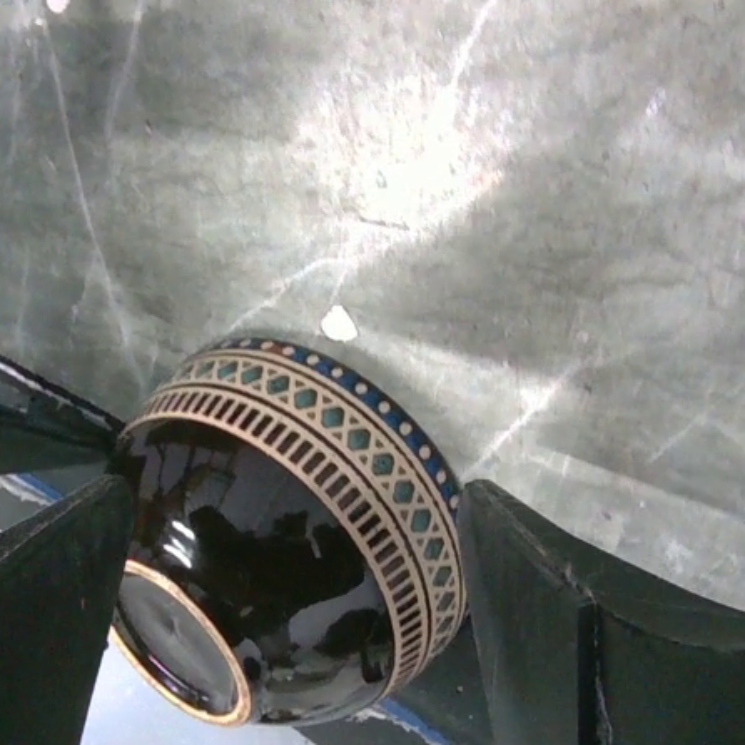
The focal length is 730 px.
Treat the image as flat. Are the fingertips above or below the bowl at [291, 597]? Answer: Above.
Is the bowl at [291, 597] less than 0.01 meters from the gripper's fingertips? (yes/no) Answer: No.
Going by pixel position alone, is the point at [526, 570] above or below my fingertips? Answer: Below.
